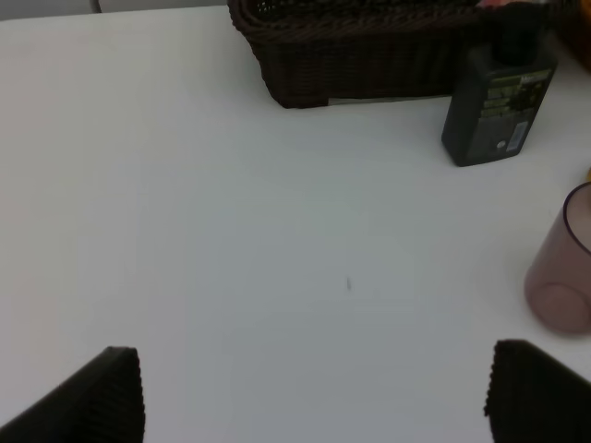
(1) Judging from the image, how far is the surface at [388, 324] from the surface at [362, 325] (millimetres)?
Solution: Roughly 19 mm
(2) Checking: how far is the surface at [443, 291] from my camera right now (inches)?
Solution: Roughly 17.0 in
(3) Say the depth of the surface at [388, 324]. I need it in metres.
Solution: Roughly 0.415 m
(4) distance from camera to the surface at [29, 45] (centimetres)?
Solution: Roughly 62.9 cm
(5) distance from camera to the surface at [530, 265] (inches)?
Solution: Roughly 17.6 in
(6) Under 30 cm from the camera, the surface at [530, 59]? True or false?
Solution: False
